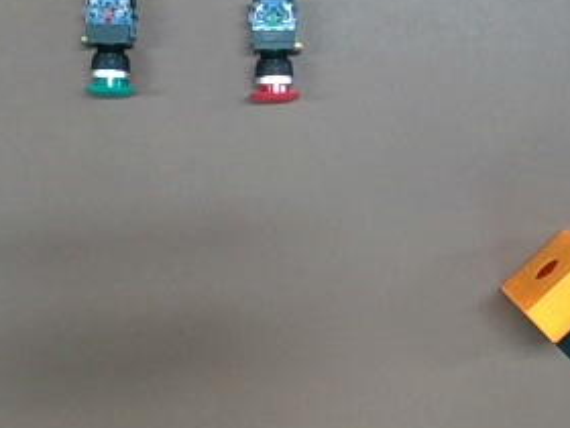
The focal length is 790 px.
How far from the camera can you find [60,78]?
62.9 centimetres

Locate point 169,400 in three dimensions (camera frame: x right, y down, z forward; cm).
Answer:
(-9.8, 15.8, 67.1)

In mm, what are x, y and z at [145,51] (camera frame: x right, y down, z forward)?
(-111, -129, 625)

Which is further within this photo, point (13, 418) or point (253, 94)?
point (13, 418)

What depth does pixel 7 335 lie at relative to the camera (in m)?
0.664

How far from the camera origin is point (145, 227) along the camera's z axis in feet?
2.124

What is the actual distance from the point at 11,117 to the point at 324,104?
253mm

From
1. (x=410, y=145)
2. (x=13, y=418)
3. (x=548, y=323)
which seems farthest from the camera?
(x=13, y=418)

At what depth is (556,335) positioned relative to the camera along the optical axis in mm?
578

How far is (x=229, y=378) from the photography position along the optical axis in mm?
667

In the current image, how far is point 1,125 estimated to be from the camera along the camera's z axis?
0.636 meters

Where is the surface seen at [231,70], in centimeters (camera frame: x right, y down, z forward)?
(-4.3, -11.5, 62.7)

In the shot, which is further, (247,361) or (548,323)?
(247,361)

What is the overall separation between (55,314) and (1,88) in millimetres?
191

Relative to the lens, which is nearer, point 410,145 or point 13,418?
point 410,145

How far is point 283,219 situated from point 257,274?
2.00 inches

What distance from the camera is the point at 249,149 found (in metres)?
0.636

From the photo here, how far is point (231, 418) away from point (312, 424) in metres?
0.069

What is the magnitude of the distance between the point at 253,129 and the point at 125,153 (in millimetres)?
106

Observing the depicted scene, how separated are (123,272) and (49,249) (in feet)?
0.208

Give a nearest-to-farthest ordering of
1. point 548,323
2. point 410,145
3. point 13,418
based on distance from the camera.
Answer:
point 548,323
point 410,145
point 13,418

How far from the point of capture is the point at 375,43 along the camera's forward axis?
62.1 cm

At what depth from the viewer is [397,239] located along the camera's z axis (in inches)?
25.43
